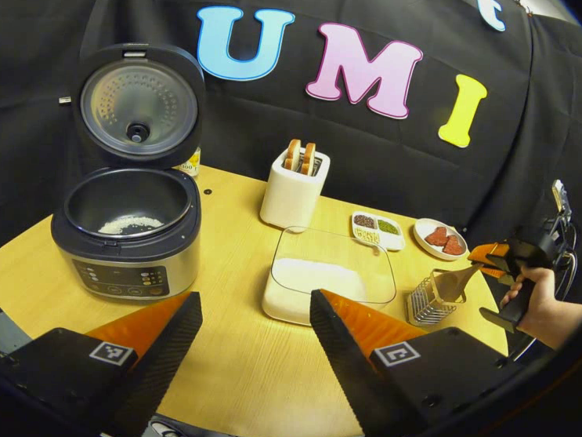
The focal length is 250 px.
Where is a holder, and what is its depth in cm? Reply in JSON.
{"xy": [292, 187], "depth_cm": 51.7}
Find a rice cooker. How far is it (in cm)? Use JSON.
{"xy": [124, 224], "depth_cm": 42.5}
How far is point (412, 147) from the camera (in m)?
0.697
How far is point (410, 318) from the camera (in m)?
0.335
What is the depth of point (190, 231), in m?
0.321
